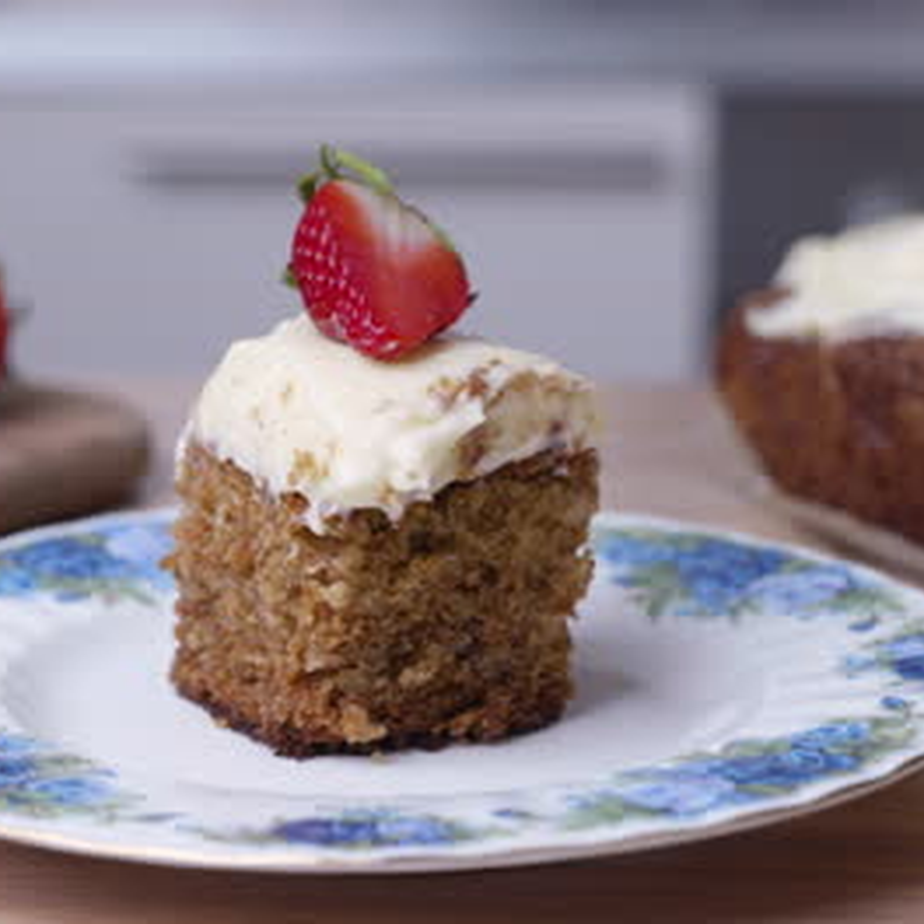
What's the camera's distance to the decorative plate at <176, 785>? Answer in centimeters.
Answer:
I'd say 49.5cm.
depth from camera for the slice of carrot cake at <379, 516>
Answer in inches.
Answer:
Maybe 20.8in.
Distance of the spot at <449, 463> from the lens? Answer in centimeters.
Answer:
Estimated at 52.8cm.
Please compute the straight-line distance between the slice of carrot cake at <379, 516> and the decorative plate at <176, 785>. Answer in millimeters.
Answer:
Just about 61mm.
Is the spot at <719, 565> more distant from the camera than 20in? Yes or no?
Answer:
yes
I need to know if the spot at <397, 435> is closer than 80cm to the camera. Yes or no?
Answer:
yes
